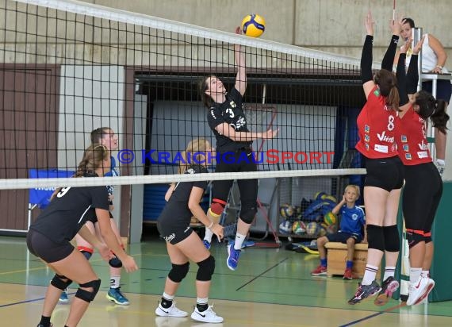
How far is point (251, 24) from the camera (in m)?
8.359
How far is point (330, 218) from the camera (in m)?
13.672
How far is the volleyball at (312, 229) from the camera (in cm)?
1425.0
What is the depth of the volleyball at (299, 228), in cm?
1438.3
